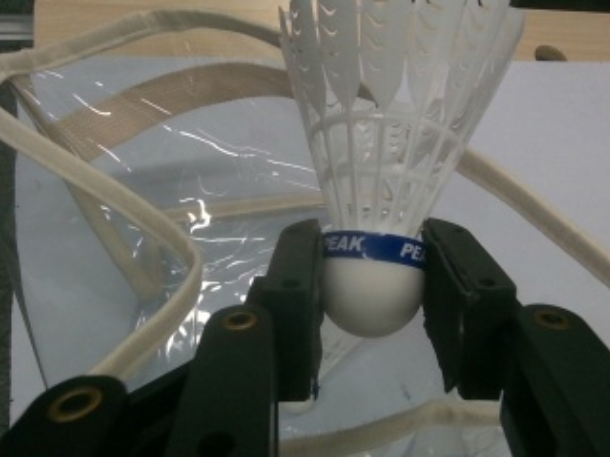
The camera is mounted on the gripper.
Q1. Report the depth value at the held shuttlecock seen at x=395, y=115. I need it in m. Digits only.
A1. 0.074

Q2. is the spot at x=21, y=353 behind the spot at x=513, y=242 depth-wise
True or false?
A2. False

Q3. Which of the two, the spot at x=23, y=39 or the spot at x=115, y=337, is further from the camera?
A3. spot at x=23, y=39

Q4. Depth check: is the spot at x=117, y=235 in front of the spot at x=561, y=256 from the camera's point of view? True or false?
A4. True

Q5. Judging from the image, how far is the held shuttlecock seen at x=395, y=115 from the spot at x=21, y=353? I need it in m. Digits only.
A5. 0.292

